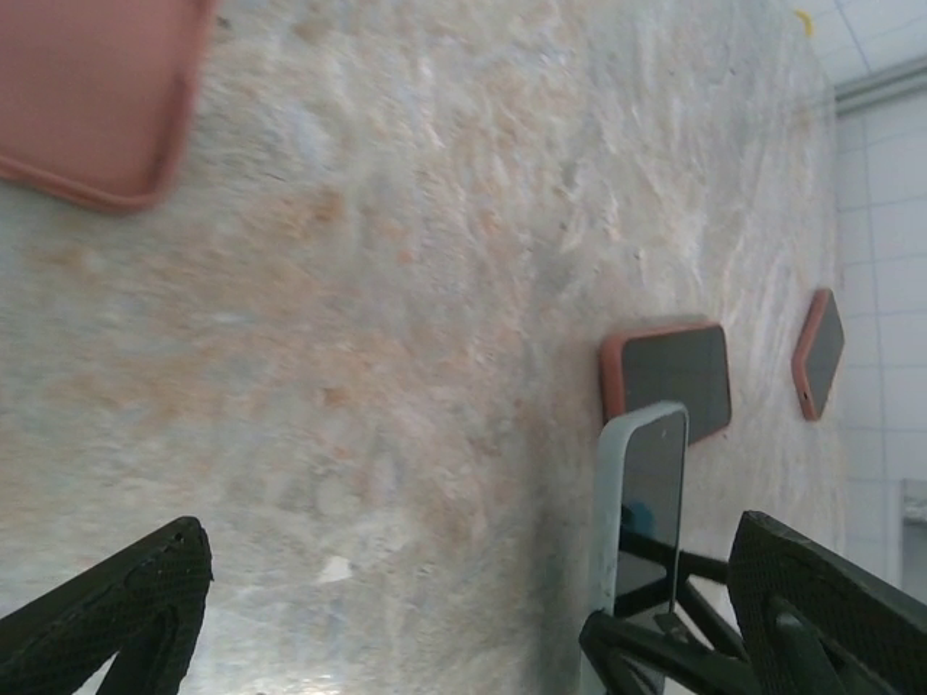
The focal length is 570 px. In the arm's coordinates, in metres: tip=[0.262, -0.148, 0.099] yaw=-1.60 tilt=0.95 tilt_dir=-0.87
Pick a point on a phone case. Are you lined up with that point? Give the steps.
Phone case: pixel (97, 73)
Spot straight below the gripper: (233, 489)
Offset right in the image ≈ -0.039 m
Offset up in the image ≈ 0.107 m
Image right, in the arm's axes = (cos(yaw), sin(yaw)) = (cos(-1.60), sin(-1.60)) = (-0.029, -1.000)
Image up, in the arm's axes = (-sin(yaw), cos(yaw)) = (1.000, -0.029)
Move = offset right * image right + offset up * image up = -0.039 * (-0.029, -1.000) + 0.107 * (1.000, -0.029) = (0.108, 0.036) m
Goal = tip + move = (0.262, -0.148) + (0.108, 0.036) = (0.370, -0.112) m
Length of the move = sqrt(0.108^2 + 0.036^2) = 0.114 m
Lined up (within 0.02 m)? 0.114 >= 0.02, so no
